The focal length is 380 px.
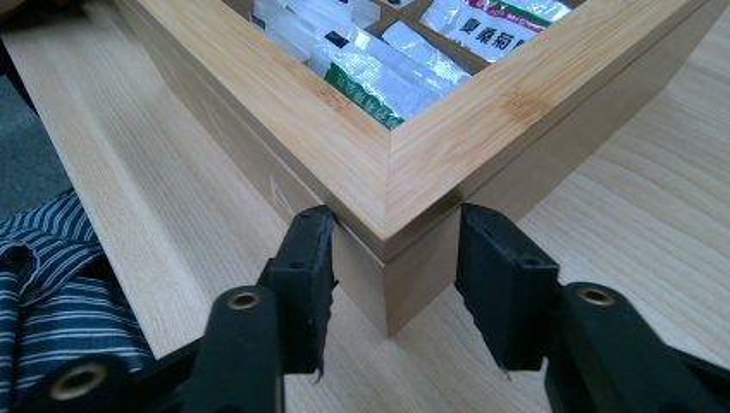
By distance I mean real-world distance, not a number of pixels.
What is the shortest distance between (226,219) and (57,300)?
0.306 ft

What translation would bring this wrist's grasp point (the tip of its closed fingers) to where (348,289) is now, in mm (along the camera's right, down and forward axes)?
(-15, 28, 41)

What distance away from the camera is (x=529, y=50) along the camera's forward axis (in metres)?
0.12

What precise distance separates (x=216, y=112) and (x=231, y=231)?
0.197ft

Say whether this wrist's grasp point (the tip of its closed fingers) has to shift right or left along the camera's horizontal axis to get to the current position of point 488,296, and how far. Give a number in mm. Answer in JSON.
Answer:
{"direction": "right", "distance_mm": 17}

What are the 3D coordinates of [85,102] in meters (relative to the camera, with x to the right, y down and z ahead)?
(-0.189, -0.070, 0.251)

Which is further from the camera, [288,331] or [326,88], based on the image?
[326,88]

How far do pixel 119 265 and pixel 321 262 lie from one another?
0.16 m

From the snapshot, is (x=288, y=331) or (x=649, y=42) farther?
(x=649, y=42)

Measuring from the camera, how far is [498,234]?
7.7cm

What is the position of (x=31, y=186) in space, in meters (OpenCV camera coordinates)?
(-0.928, -0.055, 1.037)

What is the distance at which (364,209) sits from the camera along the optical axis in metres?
0.08

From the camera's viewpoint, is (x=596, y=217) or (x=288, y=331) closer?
(x=288, y=331)

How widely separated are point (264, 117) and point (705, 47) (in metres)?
0.30

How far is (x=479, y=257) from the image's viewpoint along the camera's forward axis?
3.19 inches

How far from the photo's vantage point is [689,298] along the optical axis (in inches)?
6.18

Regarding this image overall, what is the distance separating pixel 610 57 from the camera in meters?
0.11

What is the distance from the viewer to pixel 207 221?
192mm

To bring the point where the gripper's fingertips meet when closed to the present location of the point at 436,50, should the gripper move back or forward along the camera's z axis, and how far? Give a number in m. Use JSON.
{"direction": "forward", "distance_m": 0.033}

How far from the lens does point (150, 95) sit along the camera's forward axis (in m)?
0.25

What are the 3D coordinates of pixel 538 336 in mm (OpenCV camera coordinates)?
(34, 25, 72)

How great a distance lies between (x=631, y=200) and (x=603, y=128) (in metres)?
0.04

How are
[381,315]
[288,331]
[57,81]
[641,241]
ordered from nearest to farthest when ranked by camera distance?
[288,331]
[381,315]
[641,241]
[57,81]

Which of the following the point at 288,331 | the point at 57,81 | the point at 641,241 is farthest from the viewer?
the point at 57,81

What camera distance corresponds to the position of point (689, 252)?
0.17 meters

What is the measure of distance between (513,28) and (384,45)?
0.05 metres

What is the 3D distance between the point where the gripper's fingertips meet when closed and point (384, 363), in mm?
68
